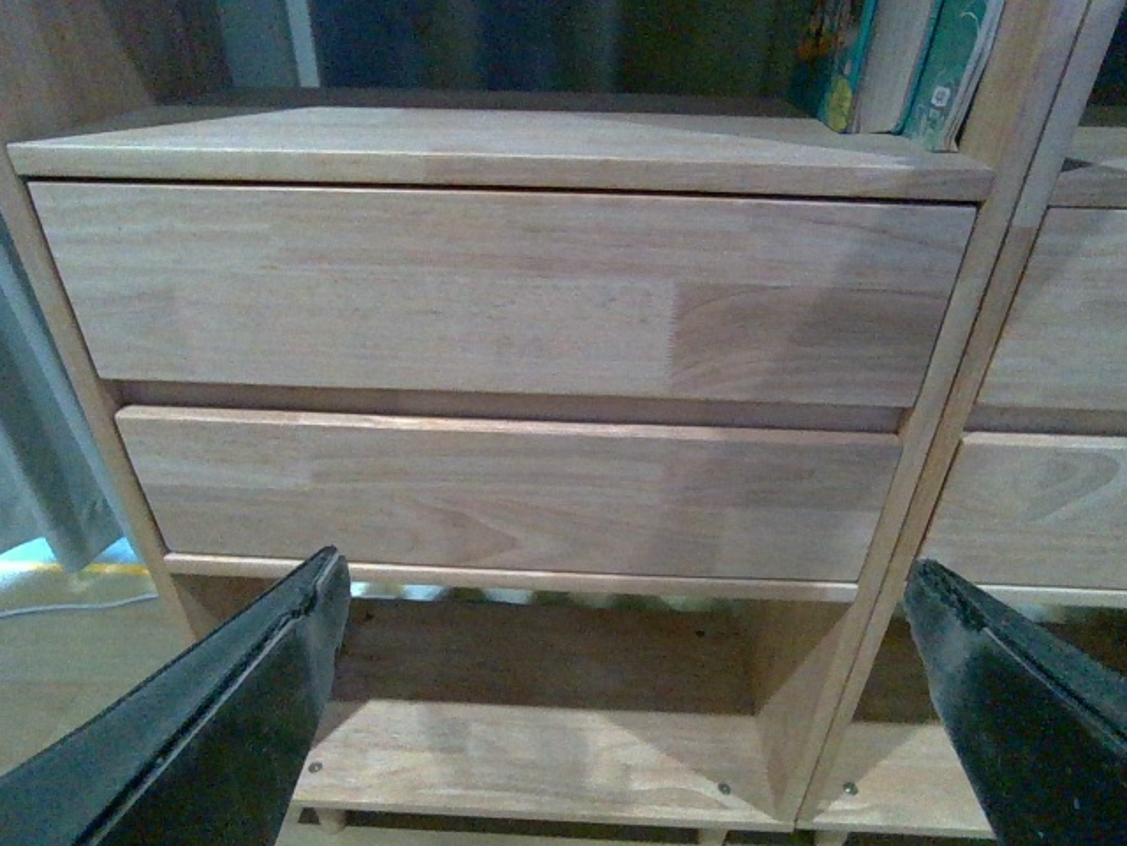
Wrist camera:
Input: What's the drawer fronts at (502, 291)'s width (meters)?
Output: About 0.128 meters across.
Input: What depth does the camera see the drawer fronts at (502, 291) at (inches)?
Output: I'd estimate 16.7 inches.
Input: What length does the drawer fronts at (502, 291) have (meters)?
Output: Approximately 0.543 meters.
